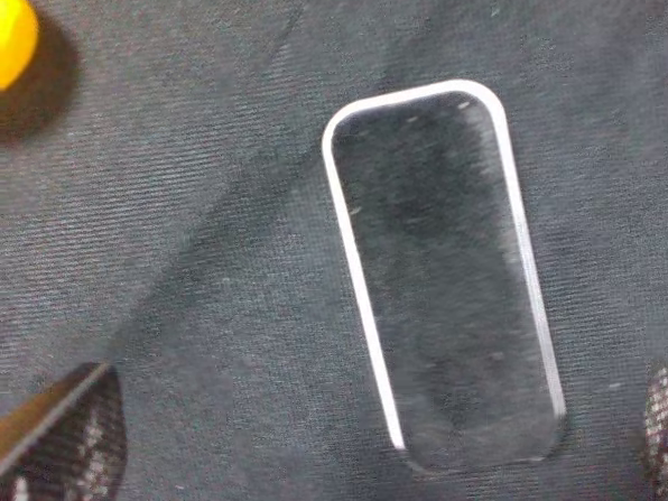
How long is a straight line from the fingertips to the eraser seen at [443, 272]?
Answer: about 12 centimeters
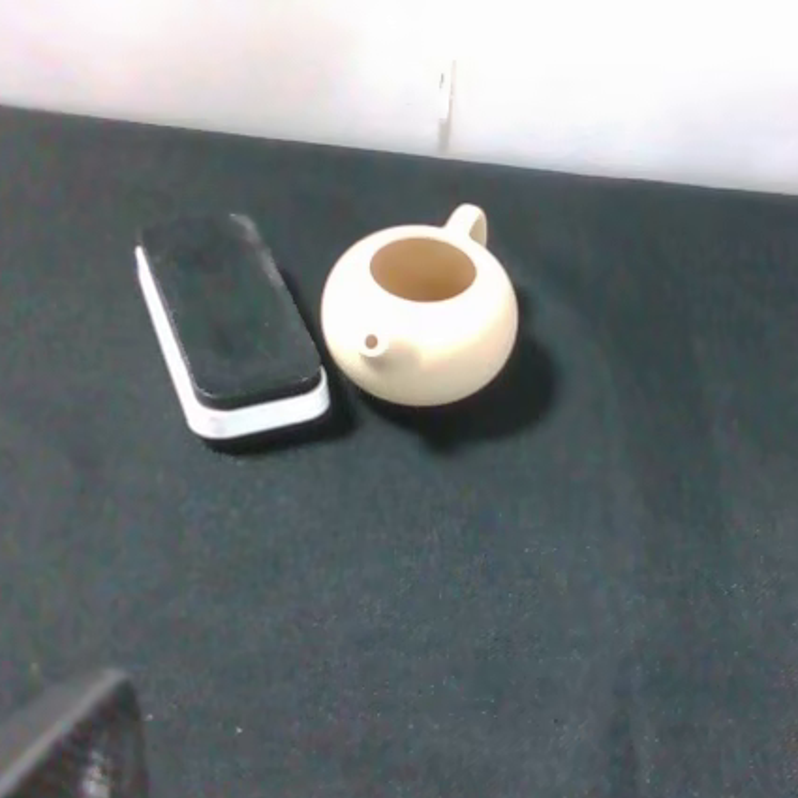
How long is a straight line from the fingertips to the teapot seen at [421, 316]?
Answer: about 36 centimeters
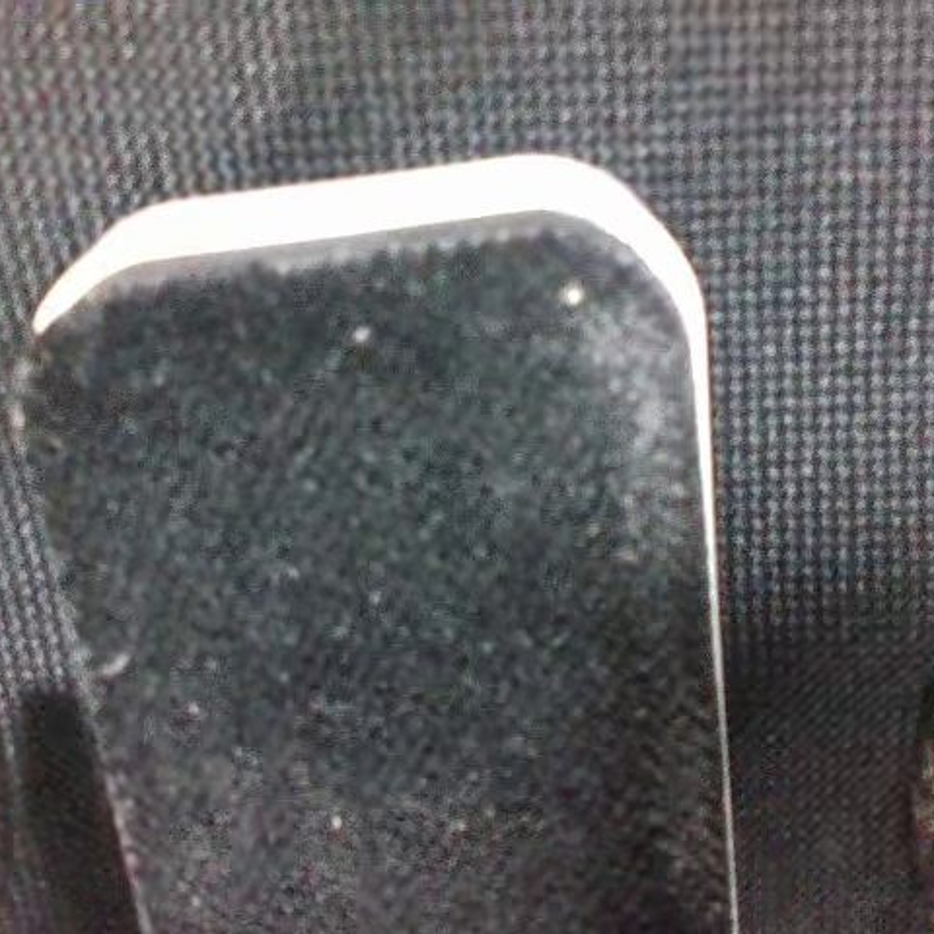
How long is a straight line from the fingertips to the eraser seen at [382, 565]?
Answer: about 3 centimeters
